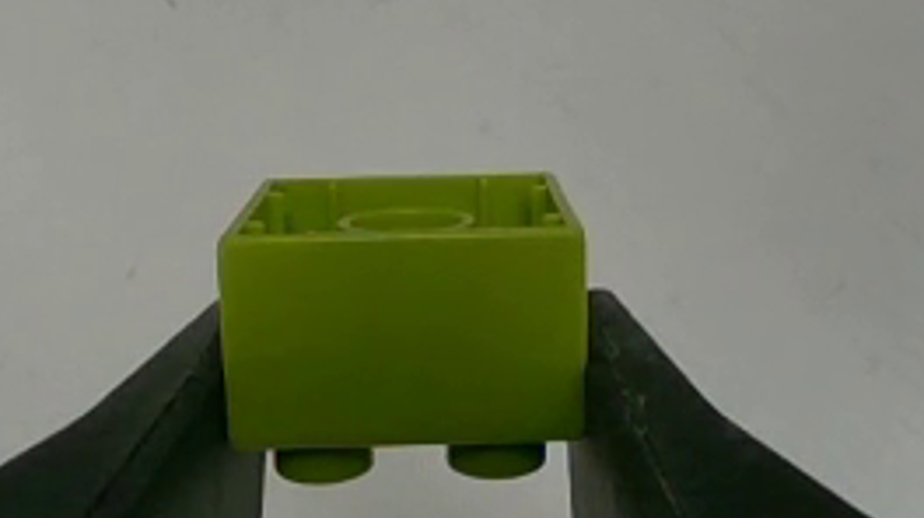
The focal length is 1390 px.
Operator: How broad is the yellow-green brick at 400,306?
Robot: 3.2 centimeters
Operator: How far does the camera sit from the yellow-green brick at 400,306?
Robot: 12.1 centimeters
